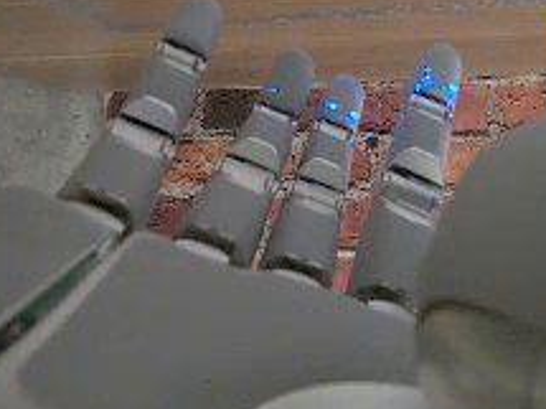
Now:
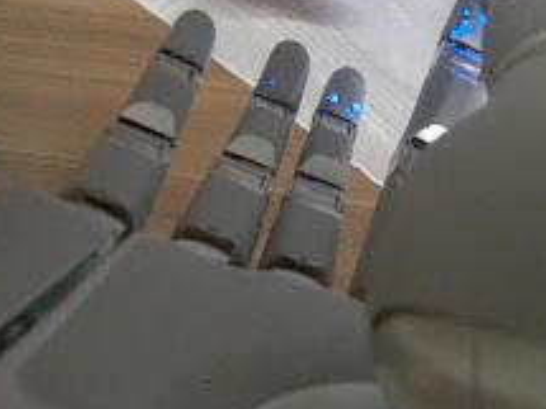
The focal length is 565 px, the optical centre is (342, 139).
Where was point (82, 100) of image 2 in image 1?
out of view
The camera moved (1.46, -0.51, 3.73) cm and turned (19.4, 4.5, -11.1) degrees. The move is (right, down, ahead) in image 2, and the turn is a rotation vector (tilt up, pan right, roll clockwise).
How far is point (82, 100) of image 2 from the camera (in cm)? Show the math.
Same point in image 1: out of view, so can't triangulate
Depth ≈ 31.4 cm
